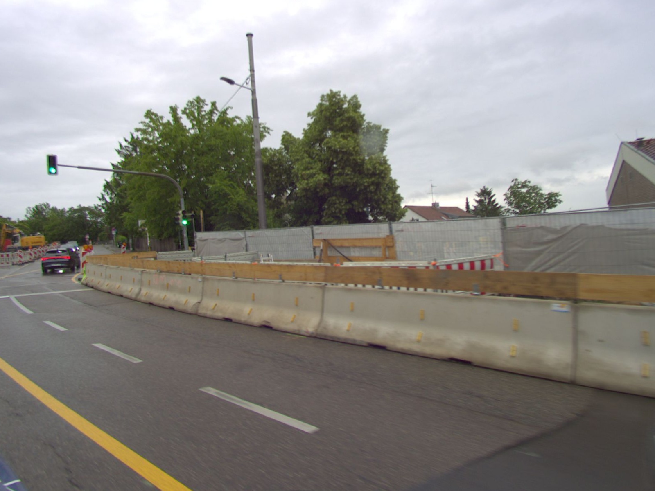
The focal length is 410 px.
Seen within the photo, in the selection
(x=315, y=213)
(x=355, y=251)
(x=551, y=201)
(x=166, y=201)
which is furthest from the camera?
(x=551, y=201)

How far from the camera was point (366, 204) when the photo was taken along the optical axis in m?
17.1

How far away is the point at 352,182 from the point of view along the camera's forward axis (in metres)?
16.5

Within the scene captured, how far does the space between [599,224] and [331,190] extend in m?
9.90

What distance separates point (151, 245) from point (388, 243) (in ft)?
105

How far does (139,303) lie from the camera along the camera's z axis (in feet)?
34.7

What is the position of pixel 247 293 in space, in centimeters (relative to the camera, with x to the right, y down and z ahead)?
(-156, 92, 786)

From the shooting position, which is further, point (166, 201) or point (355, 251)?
point (166, 201)

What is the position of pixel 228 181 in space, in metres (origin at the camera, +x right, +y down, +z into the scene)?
(-6.08, -3.79, 24.68)

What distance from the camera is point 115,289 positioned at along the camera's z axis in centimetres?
1246

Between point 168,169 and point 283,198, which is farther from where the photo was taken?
point 168,169

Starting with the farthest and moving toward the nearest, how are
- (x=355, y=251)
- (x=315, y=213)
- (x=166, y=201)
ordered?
1. (x=166, y=201)
2. (x=315, y=213)
3. (x=355, y=251)

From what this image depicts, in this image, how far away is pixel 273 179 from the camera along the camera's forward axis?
1923 centimetres

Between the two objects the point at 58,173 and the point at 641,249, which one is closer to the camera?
the point at 641,249

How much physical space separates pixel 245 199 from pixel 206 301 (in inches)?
639

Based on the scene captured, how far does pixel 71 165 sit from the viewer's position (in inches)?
799

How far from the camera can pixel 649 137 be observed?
2021 centimetres

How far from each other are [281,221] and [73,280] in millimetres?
9571

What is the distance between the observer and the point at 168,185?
28.4 m

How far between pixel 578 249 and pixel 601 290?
5.65 metres

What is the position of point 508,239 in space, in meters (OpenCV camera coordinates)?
(4.45, -0.14, 10.40)

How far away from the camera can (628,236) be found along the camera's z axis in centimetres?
872

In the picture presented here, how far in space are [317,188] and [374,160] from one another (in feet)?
8.04
